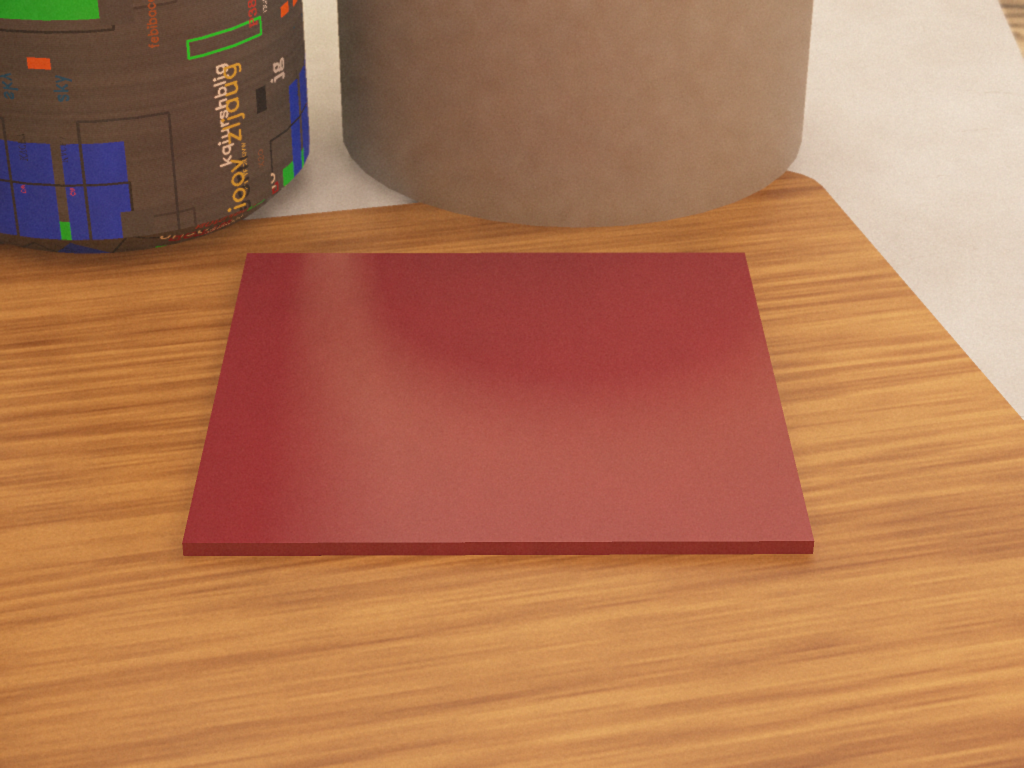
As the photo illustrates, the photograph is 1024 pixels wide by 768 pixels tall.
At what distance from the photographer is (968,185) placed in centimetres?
41.7

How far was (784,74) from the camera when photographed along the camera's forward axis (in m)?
0.406

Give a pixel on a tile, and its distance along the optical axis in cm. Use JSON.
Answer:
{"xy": [496, 410], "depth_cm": 33.4}

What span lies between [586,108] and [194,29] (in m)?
0.076

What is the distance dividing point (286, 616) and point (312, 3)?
25.5 cm

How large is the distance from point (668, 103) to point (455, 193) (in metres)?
0.047

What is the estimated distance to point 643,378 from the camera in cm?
34.3

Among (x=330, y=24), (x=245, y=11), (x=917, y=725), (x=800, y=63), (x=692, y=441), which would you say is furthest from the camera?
(x=330, y=24)

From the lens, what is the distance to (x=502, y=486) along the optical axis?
0.315 m

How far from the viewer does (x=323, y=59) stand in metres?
0.476

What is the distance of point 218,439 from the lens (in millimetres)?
326

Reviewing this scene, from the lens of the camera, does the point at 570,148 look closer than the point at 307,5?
Yes

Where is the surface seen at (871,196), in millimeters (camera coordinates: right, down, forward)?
(74, -39, 413)

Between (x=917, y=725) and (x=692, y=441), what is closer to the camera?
(x=917, y=725)

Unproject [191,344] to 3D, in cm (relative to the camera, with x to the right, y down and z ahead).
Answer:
(-5.7, -0.7, 35.8)

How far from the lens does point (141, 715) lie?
0.271 meters

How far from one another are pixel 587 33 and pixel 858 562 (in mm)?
125

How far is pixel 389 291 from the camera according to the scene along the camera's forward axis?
0.370m
